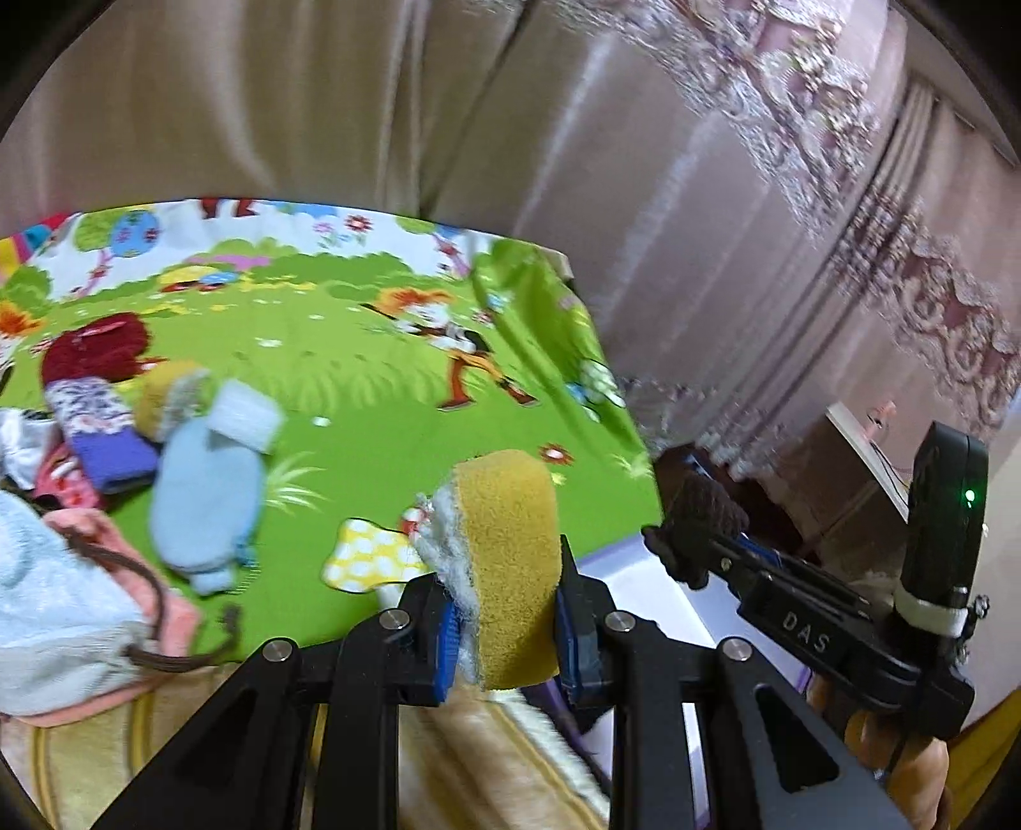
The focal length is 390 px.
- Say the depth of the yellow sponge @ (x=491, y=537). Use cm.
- Maybe 9.4 centimeters.
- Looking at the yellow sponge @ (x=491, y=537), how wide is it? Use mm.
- 31 millimeters, roughly.
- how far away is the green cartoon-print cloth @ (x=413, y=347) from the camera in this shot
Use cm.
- About 41.7 centimeters from the camera.
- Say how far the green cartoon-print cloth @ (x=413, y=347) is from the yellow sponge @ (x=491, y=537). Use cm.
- roughly 35.9 centimeters
